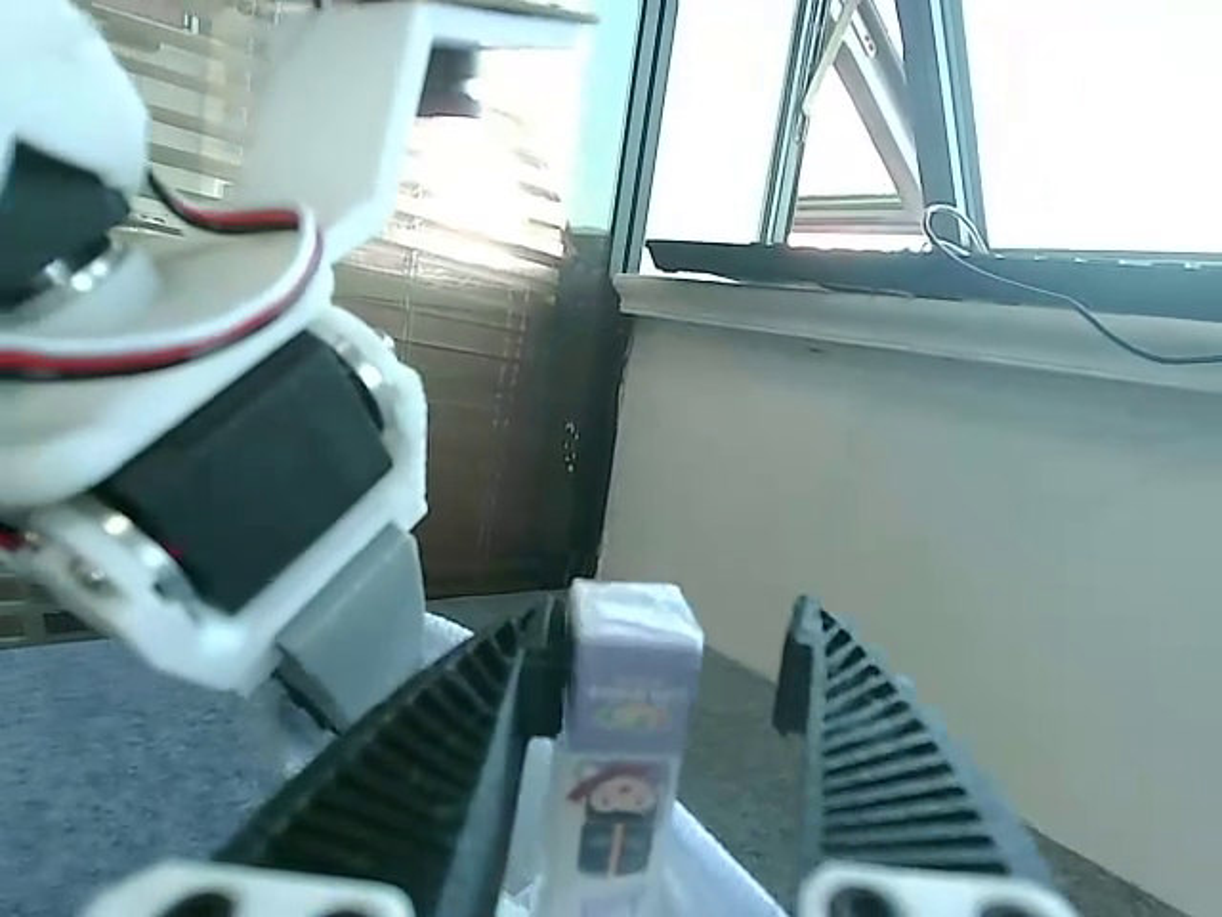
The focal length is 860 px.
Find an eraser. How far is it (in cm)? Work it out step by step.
Pixel: (631, 736)
Endpoints: (557, 745), (680, 760)
Size in the image = √((680 − 557)² + (760 − 745)²) = 124 px
True size ≈ 1.8 cm
Distance from the camera = focal length × true size ÷ size in the image = 860 × 1.8 ÷ 124 = 12.5 cm
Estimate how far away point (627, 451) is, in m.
0.766
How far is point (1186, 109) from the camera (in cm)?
68.6
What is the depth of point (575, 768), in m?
0.121
